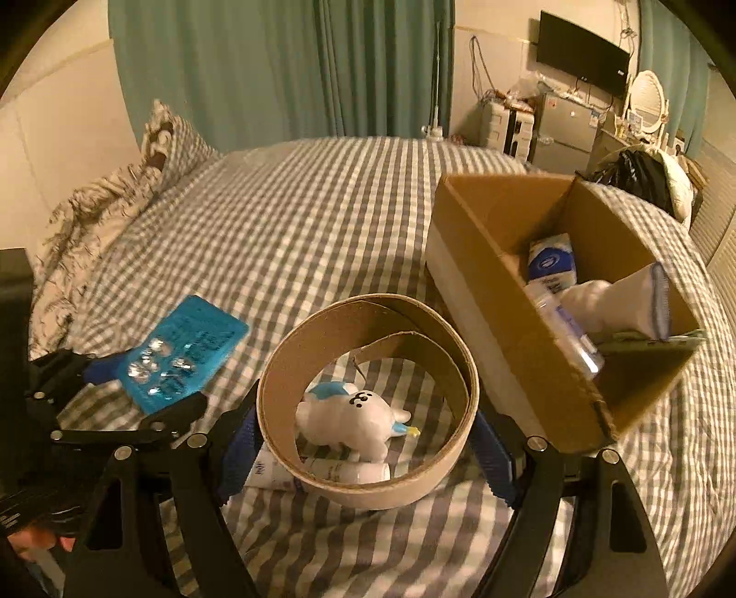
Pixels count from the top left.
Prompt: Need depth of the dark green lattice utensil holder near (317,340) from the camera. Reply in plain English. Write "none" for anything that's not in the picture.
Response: none

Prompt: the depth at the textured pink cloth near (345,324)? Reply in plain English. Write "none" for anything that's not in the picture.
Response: none

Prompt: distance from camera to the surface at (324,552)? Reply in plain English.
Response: Close to 4.8 inches.

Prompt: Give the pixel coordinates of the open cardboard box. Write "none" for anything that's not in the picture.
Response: (483,257)

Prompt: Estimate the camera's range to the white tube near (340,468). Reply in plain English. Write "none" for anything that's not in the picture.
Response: 6.3 inches, roughly.

